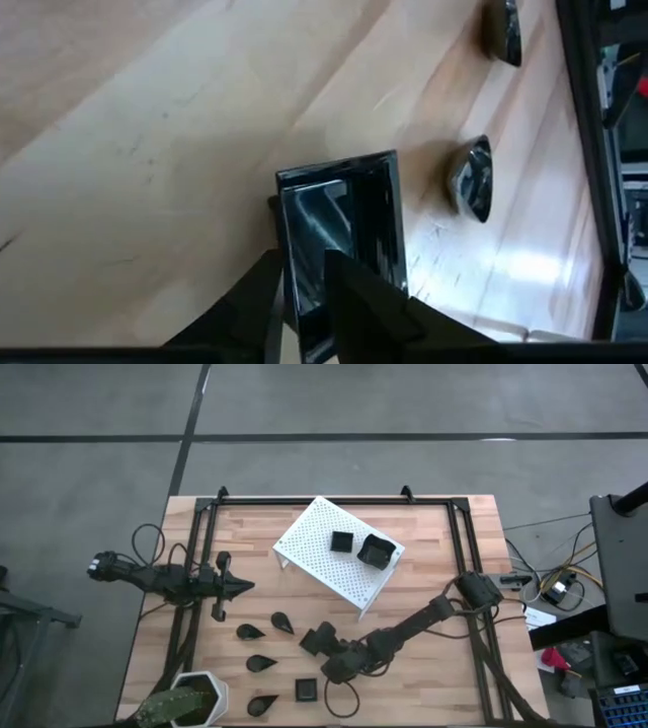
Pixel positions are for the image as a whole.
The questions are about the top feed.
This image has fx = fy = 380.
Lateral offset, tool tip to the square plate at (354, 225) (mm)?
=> 16 millimeters to the right.
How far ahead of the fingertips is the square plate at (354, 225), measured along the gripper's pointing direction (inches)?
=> About 1.0 inches.
